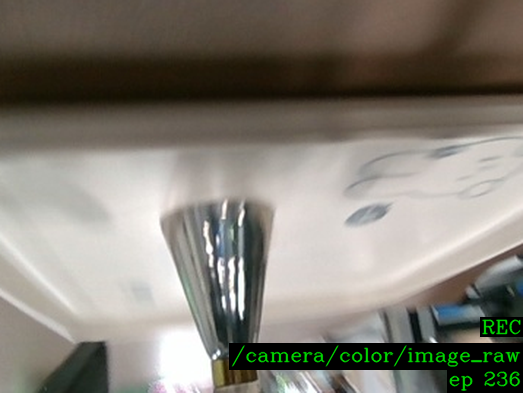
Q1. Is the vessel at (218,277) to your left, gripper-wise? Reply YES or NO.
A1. YES

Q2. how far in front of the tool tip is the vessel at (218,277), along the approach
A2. 3.4 cm

